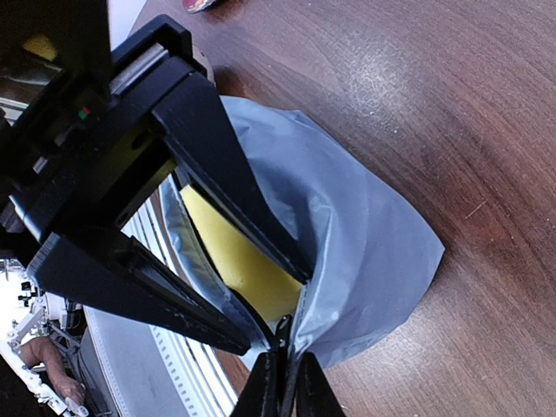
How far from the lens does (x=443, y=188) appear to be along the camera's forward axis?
0.157 metres

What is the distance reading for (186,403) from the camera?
326 millimetres

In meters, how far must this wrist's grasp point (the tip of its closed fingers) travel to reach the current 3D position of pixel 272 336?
0.012

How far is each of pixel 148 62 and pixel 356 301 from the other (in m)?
0.102

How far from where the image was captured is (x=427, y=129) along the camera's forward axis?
16.4 centimetres

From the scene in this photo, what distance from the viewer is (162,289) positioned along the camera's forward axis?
0.084 metres

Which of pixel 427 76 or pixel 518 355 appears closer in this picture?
pixel 518 355

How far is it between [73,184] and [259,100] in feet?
0.703

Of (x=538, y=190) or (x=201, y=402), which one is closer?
(x=538, y=190)

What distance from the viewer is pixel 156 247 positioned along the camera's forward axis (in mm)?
373

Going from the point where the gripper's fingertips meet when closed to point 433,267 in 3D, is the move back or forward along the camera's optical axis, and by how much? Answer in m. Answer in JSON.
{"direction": "forward", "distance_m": 0.044}

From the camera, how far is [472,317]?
0.140m

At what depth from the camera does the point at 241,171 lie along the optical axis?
3.45 inches

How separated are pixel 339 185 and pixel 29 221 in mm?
102

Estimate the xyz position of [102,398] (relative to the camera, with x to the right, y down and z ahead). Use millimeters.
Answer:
(-559, 594, 660)

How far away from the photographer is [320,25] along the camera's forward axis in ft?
0.713

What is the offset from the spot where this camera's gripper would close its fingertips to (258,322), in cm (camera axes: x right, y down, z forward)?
(-1.1, -1.1, 1.2)

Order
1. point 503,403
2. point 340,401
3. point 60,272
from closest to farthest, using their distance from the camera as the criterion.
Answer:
point 60,272
point 503,403
point 340,401

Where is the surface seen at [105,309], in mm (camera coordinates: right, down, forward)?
(-53, 31, 73)

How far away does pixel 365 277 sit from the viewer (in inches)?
3.67

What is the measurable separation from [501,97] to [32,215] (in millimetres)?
223

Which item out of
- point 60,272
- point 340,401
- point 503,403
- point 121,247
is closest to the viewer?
point 60,272

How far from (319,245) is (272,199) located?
0.088 ft

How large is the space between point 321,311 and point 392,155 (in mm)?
130

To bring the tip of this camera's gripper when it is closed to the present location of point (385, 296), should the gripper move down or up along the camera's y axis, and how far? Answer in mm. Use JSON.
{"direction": "up", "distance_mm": 20}

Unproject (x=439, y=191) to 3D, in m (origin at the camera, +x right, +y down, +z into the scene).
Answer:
(0.094, -0.009, 0.159)
